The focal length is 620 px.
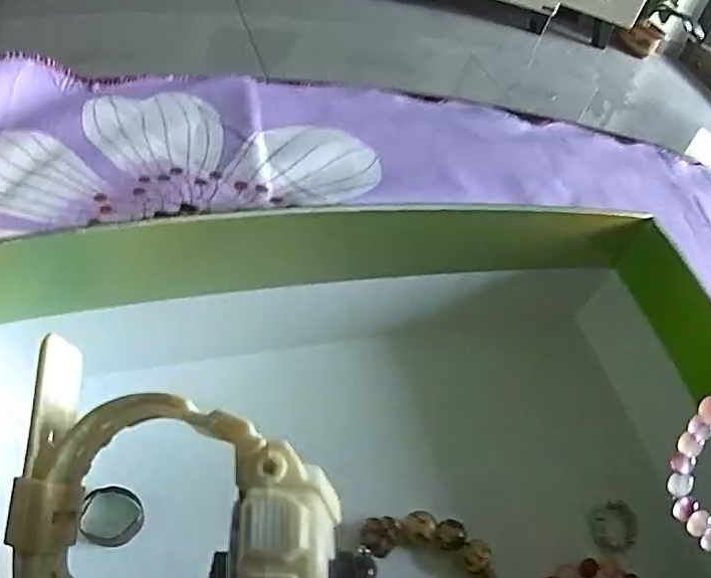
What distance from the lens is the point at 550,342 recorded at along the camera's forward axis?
0.919ft

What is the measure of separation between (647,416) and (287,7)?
152.6cm

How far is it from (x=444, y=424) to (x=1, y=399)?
163 millimetres

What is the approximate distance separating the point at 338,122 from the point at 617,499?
9.93 inches

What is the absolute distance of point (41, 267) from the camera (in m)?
0.157

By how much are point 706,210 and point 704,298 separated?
0.930ft

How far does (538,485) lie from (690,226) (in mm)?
300

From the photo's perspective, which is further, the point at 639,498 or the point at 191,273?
the point at 639,498

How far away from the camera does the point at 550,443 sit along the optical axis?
242 millimetres

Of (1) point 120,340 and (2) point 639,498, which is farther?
(2) point 639,498

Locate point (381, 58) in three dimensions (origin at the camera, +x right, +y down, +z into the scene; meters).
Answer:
(0.074, -0.572, 1.455)

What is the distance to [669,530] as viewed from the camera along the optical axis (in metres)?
0.230

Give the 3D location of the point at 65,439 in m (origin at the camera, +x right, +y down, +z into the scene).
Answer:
(-0.057, 0.028, 0.109)

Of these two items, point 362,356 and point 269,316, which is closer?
point 269,316

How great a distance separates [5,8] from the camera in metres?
1.259

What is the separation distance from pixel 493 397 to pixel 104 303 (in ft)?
0.513

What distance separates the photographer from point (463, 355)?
258mm

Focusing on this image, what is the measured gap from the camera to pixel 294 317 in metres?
0.219

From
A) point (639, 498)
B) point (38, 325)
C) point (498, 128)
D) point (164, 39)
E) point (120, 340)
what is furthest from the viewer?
point (164, 39)

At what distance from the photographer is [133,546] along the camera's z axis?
0.168 m

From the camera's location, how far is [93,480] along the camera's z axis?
7.00 inches

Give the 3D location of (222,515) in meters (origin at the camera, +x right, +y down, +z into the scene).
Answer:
(-0.042, 0.072, 0.184)

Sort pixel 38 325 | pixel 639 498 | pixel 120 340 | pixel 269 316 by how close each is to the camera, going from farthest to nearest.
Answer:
pixel 639 498, pixel 269 316, pixel 120 340, pixel 38 325
